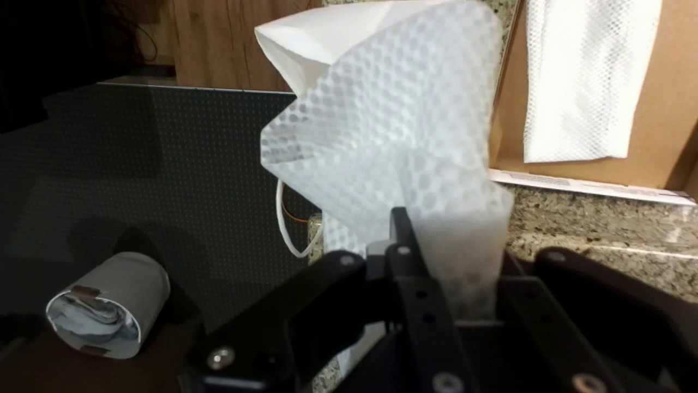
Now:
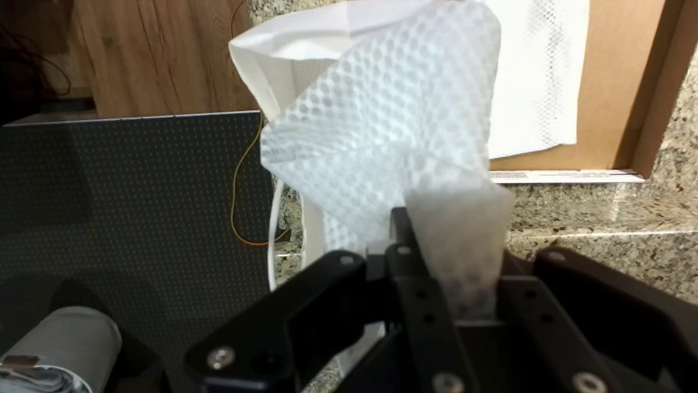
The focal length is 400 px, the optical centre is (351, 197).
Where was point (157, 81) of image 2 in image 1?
[232, 56]
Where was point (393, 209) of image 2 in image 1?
moved
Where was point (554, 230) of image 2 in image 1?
[587, 240]
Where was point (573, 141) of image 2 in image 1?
[624, 155]
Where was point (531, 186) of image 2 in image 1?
[573, 195]
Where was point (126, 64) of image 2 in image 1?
[207, 37]
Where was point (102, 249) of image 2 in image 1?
[164, 204]
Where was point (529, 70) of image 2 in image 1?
[586, 78]
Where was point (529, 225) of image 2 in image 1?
[563, 232]
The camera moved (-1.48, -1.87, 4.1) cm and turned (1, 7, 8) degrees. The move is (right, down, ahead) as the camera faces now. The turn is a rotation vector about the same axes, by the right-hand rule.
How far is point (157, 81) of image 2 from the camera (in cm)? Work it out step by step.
In image 1: (232, 56)
Lens distortion: small
Corrected for the turn = (232, 56) rotated by (-1, -7, -8) degrees = (158, 79)
Shift in y = 79 − 81 = -2 px, too small to triangulate
Depth by eye ≈ 137.3 cm
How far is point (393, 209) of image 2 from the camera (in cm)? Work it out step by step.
In image 1: it moved, so can't triangulate
Depth by eye ≈ 16.6 cm
